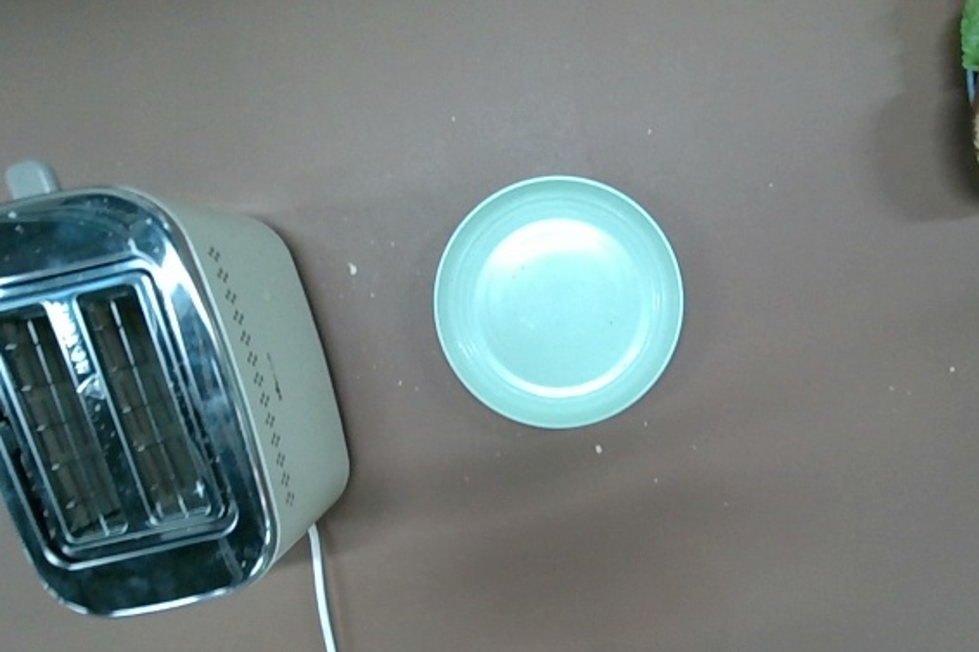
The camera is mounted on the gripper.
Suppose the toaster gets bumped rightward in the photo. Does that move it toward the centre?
yes
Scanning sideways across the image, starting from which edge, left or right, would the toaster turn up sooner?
left
